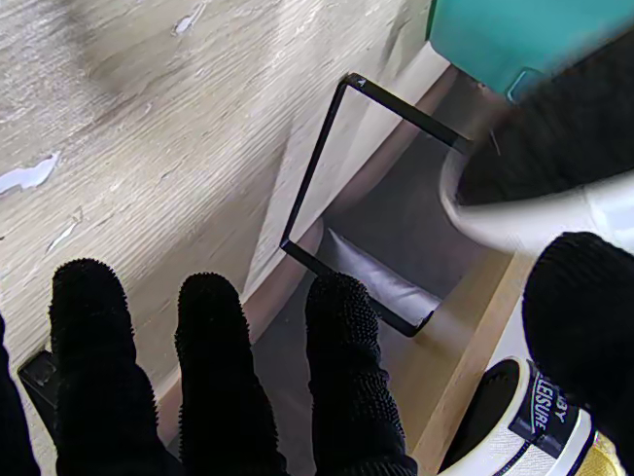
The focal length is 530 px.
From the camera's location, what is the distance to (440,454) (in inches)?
9.51

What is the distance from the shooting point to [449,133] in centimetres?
37.3

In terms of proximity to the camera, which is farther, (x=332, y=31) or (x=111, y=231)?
(x=332, y=31)

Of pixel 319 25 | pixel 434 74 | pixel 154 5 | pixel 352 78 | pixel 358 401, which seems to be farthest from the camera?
pixel 434 74

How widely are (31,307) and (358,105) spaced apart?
35.0 centimetres

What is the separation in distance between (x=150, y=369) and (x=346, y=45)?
0.864 ft

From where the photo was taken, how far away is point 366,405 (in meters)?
0.102

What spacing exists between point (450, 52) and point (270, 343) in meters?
0.327

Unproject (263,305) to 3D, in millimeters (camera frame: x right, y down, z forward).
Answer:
(-57, 69, 546)

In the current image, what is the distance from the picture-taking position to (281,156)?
368 mm

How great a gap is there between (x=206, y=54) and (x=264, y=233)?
260 millimetres

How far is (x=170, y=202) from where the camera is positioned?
0.247 m

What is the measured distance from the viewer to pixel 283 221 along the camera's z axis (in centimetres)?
48.2

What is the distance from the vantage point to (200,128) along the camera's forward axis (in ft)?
0.764

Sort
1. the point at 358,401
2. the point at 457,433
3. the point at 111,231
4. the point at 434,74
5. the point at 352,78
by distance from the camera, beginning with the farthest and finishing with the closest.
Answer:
the point at 434,74 → the point at 352,78 → the point at 457,433 → the point at 111,231 → the point at 358,401

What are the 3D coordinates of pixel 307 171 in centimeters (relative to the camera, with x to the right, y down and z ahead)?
(-1.0, -5.5, 45.2)

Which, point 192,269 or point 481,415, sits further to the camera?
point 192,269

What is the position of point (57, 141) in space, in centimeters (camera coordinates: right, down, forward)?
(-7.7, -2.9, 14.9)

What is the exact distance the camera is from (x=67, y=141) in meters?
0.153

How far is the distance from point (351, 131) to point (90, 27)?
395 mm

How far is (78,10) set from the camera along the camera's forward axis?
129mm

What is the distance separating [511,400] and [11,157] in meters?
0.206

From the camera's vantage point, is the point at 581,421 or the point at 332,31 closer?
the point at 581,421
